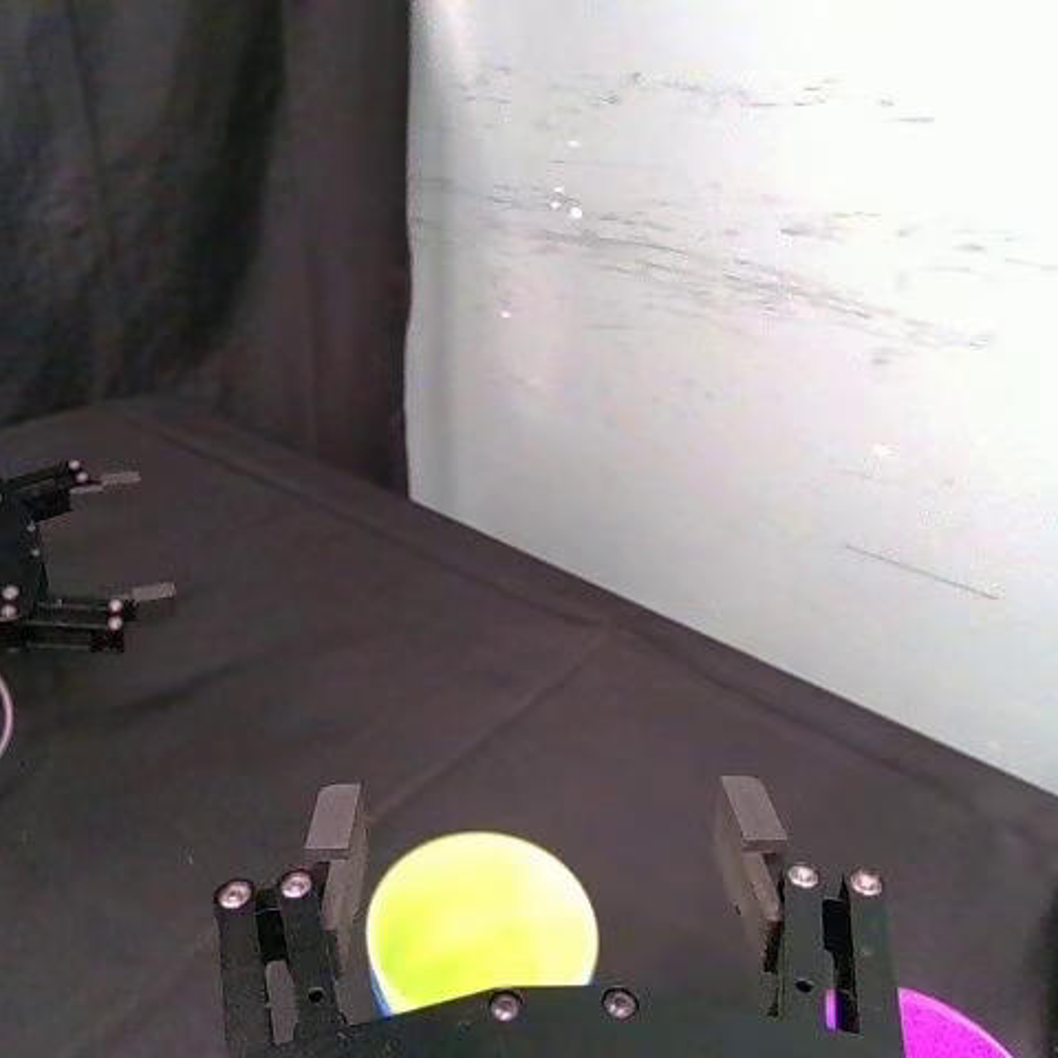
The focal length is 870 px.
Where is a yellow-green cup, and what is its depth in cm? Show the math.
Location: (479, 913)
Opposite edges: (367, 933), (587, 898)
Size in pixels = sqrt((587 - 367)^2 + (933 - 898)^2) = 223 px
Real size ≈ 6.3 cm
Distance from the camera = focal length * real size / size in pixels = 870 * 6.3 / 223 = 24.6 cm
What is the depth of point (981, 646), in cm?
66.7
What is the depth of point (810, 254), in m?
0.660
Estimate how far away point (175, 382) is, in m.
0.879
